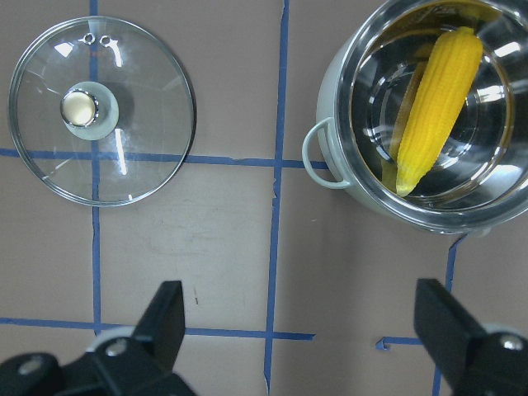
[INFO] fingertip-to-lid at (103, 111) distance: 0.38m
[INFO] fingertip-to-pot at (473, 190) distance: 0.35m
